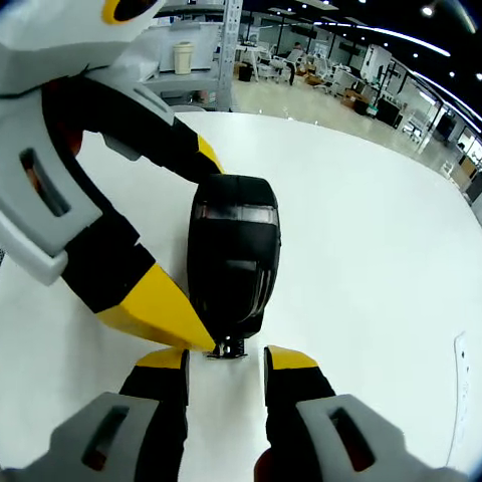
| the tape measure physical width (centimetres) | 4 |
